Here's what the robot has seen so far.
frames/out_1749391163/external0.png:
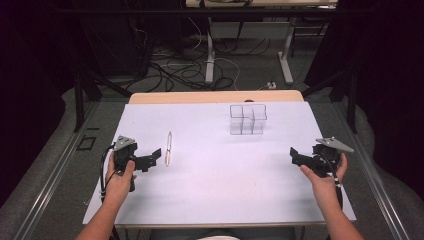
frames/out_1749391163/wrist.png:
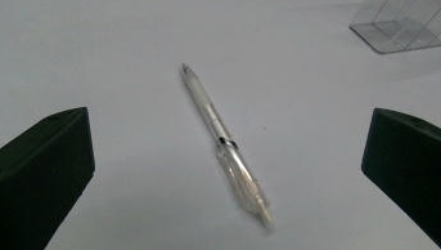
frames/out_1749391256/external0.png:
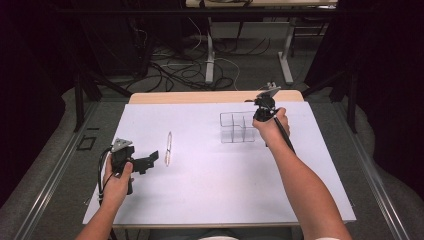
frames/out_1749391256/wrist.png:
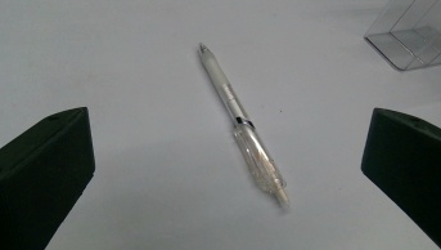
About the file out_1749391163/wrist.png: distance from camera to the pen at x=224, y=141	20 cm
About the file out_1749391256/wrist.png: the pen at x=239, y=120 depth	20 cm
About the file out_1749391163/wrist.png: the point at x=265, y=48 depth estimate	29 cm
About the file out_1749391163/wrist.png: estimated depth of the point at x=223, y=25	31 cm
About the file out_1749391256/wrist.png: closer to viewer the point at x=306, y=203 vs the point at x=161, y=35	the point at x=306, y=203
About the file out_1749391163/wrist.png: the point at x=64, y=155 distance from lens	7 cm
